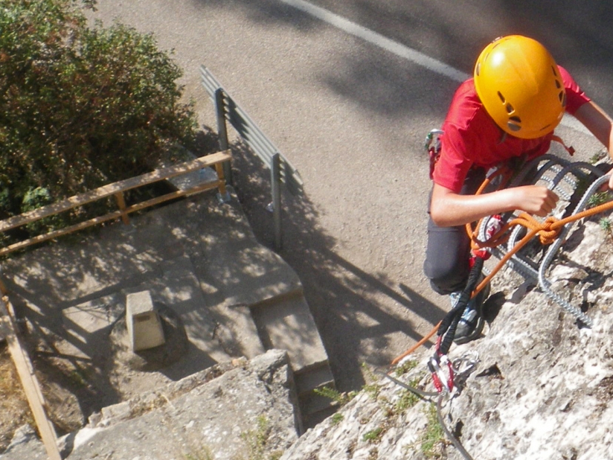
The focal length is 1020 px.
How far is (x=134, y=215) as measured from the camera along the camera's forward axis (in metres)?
10.00

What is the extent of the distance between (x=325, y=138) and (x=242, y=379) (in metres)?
3.44

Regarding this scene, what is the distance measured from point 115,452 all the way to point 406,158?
13.6 ft

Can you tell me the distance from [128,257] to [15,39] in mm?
2045

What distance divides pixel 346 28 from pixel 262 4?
0.95 meters

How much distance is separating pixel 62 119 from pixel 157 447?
3545 millimetres

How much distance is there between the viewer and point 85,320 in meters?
9.64

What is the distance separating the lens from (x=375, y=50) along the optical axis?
11.0m

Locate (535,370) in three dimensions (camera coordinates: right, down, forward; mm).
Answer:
(995, 612, 4375)

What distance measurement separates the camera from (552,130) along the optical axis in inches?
193

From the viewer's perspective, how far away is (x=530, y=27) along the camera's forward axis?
35.5 ft

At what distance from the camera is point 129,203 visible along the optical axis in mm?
10387

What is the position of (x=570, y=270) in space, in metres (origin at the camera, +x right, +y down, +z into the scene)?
(1.24, 0.18, 4.72)

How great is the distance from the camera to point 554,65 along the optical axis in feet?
14.8

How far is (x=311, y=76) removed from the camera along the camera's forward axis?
431 inches

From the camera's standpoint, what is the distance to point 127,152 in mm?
10301

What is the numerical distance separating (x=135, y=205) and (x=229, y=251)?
894 mm

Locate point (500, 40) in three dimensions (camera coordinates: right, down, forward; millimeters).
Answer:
(862, -841, 4550)
